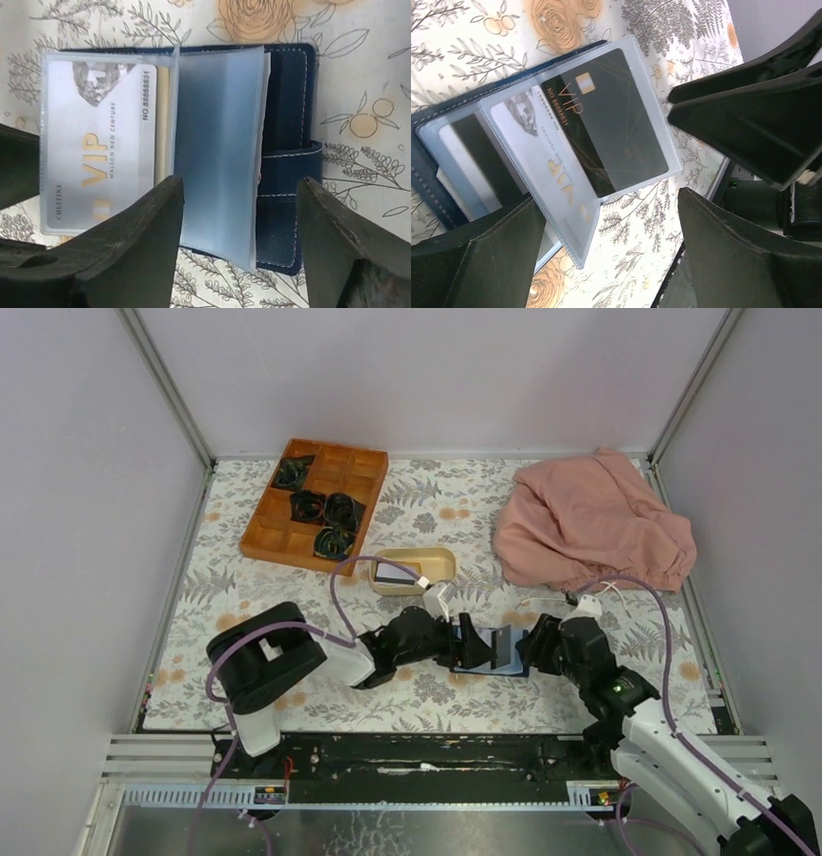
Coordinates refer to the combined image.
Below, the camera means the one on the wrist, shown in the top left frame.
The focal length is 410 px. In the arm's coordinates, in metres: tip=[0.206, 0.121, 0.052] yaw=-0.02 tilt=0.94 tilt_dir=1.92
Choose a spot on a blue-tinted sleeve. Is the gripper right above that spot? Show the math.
Blue-tinted sleeve: at (219, 146)
Going straight down, the gripper lands at: (277, 175)
Gap right in the picture: about -0.025 m
Gap up in the picture: about 0.012 m
Picture right, in the arm's axes = (cos(yaw), sin(yaw)) = (cos(-0.02), sin(-0.02)) = (1.000, -0.020)
Picture up, in the arm's axes = (-sin(yaw), cos(yaw)) = (0.020, 1.000)
Move = gap right * picture right + gap up * picture up = -0.025 * (1.000, -0.020) + 0.012 * (0.020, 1.000) = (-0.025, 0.013) m
Goal = tip + move = (0.206, 0.121) + (-0.025, 0.013) = (0.181, 0.134) m
Distance to move = sqrt((-0.025)^2 + 0.013^2) = 0.028 m
Lined up (within 0.02 m)? 0.028 >= 0.02, so no
